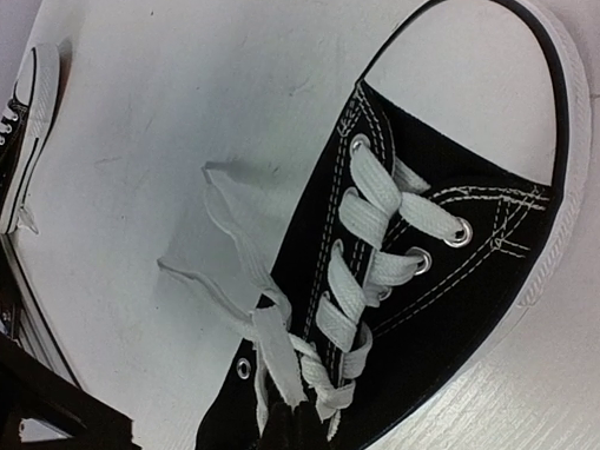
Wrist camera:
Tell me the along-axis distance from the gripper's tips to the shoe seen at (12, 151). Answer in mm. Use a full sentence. In the gripper's forward direction, the gap from the tips to the shoe seen at (12, 151) measures 289 mm.
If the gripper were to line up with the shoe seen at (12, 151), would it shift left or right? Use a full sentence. To reach the shoe seen at (12, 151), the hand has to go left.
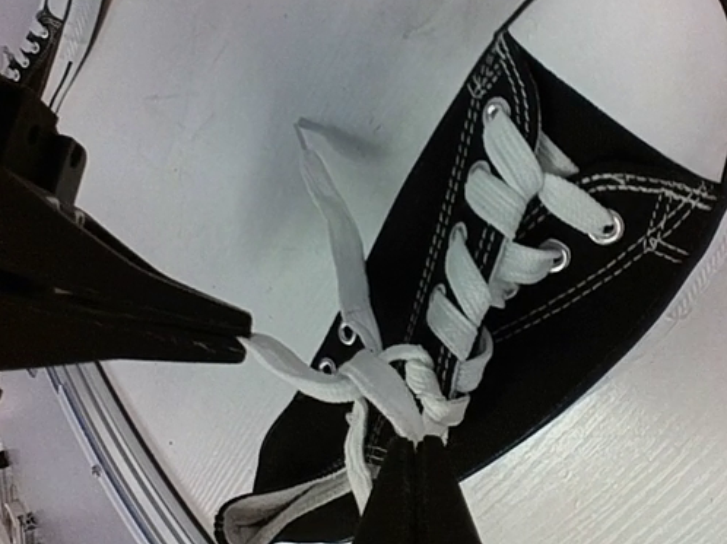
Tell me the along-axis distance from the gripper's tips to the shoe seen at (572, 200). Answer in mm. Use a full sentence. In the gripper's forward direction, the gap from the tips to the shoe seen at (572, 200) measures 43 mm.
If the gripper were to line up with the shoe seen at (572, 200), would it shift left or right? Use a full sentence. To reach the shoe seen at (572, 200), the hand has to go right.
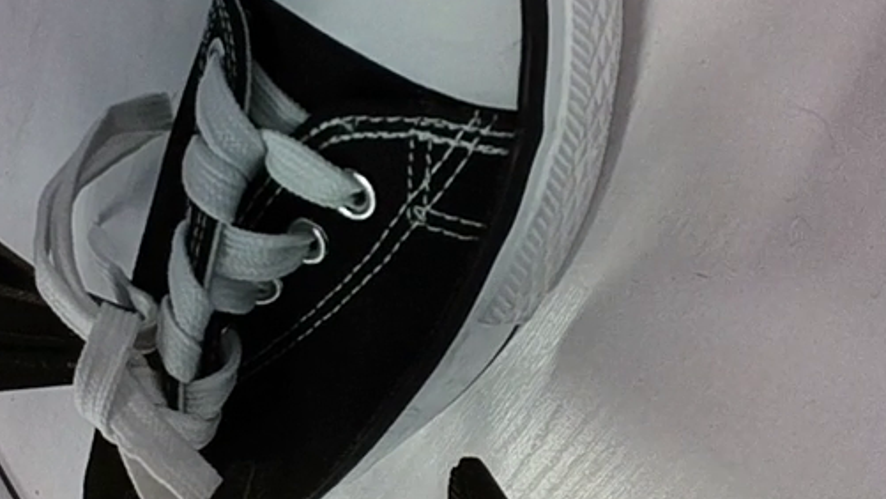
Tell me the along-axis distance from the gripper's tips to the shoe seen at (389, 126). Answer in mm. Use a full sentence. In the gripper's forward direction, the gap from the tips to the shoe seen at (389, 126) measures 27 mm.
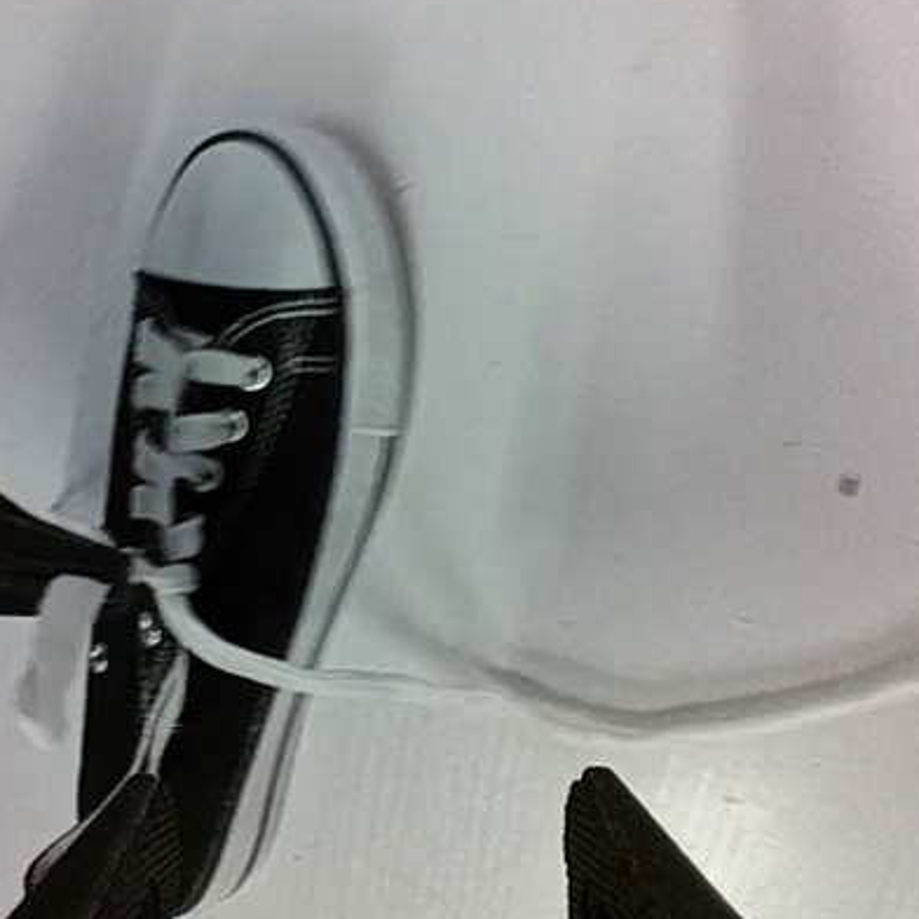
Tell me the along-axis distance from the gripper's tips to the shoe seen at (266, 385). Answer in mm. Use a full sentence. In the gripper's forward direction, the gap from the tips to the shoe seen at (266, 385) measures 134 mm.
